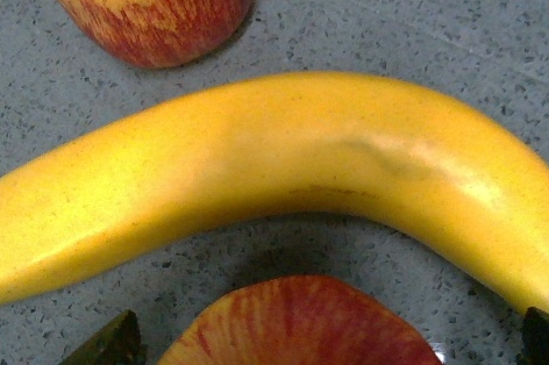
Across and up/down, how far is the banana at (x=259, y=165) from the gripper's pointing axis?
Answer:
Left 1.4 centimeters, then up 2.1 centimeters
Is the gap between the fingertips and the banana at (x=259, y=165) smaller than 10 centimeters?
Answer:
Yep
